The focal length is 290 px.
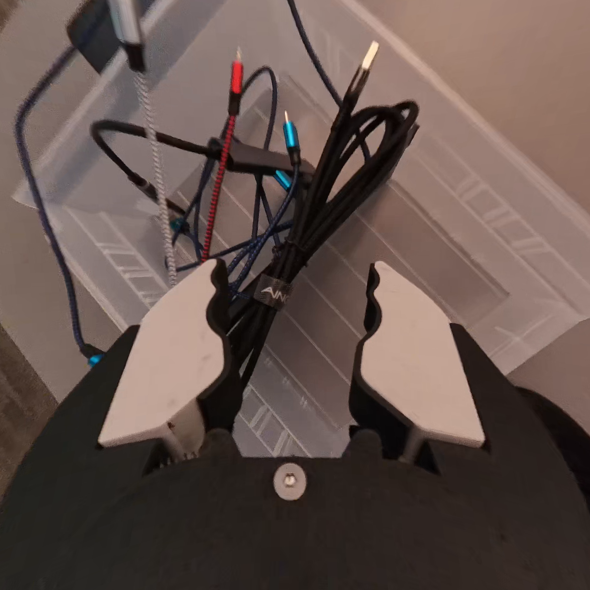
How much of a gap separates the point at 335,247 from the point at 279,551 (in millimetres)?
218

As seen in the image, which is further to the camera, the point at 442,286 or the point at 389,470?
the point at 442,286

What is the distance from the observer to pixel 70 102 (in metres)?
0.283

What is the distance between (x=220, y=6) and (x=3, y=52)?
303 millimetres

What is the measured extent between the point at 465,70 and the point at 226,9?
179 mm

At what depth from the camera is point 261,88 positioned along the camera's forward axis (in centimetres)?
24.3

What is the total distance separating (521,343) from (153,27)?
0.940ft

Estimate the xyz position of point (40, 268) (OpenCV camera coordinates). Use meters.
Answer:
(-0.270, -0.029, 0.309)

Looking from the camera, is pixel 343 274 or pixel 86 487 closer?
pixel 86 487

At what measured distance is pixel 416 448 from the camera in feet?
0.207

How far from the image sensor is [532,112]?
0.670ft

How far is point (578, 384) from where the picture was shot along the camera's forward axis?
217 millimetres

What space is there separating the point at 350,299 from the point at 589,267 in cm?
14.6

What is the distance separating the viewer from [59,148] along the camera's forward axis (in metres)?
0.172

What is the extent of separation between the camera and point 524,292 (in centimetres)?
19.8

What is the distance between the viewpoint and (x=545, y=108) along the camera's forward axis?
20.2cm

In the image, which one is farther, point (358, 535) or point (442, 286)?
point (442, 286)

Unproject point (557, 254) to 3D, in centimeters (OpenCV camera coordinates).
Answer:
(13.6, -2.2, 14.6)

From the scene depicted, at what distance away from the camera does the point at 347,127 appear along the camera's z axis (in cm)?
13.4

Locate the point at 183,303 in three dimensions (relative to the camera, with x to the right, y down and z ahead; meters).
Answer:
(-0.038, 0.002, 0.099)

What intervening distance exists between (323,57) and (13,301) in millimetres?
390
